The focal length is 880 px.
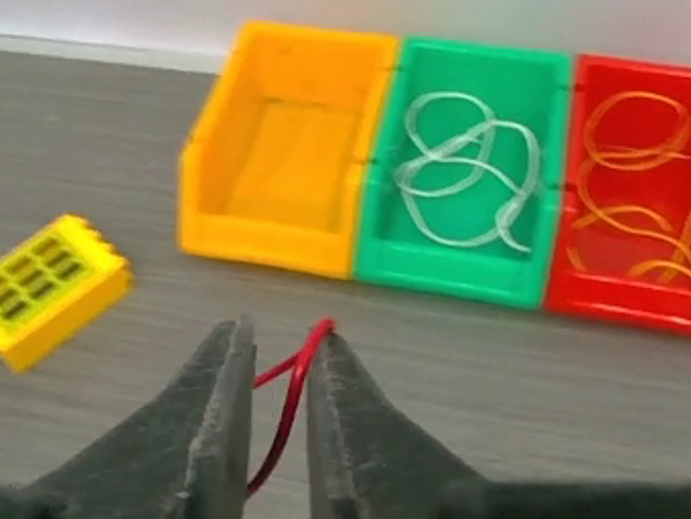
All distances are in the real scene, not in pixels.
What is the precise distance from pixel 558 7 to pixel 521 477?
1.123ft

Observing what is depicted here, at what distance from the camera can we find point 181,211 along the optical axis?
58.6 centimetres

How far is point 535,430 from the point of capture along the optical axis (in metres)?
0.54

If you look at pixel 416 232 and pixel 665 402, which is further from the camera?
pixel 416 232

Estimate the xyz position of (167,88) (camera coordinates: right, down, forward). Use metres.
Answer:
(-0.151, -0.144, 0.728)

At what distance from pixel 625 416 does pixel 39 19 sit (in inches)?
23.16

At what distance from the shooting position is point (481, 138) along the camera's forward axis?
0.66m

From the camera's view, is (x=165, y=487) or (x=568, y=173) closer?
(x=165, y=487)

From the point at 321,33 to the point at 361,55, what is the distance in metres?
0.03

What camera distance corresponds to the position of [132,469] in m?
0.08

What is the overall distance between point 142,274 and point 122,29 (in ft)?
0.86

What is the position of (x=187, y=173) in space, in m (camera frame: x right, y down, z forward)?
(-0.106, -0.057, 0.579)

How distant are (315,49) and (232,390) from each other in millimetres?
565

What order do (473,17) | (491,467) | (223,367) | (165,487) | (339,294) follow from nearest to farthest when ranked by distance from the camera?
1. (165,487)
2. (223,367)
3. (491,467)
4. (339,294)
5. (473,17)

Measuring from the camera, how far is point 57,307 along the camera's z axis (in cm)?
56.6

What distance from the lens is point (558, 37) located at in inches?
26.48

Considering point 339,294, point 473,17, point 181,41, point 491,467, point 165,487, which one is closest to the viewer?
point 165,487

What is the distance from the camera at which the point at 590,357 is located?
0.57 meters

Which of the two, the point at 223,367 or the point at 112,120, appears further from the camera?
the point at 112,120

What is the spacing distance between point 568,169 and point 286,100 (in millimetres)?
245

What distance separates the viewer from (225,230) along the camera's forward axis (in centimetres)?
58.5

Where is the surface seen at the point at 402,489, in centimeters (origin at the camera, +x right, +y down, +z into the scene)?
(0.5, 2.1, 8.0)

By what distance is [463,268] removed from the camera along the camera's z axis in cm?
56.0
